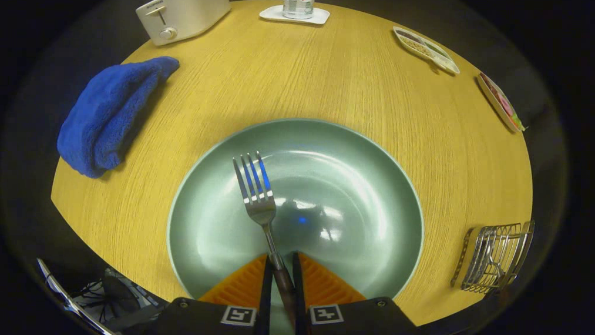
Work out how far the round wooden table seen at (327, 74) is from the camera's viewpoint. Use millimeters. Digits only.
203
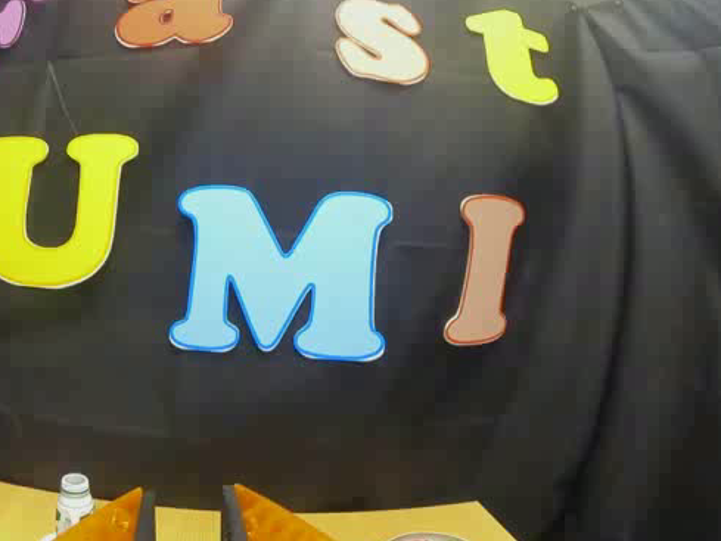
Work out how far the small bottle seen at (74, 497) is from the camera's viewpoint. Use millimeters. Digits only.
470
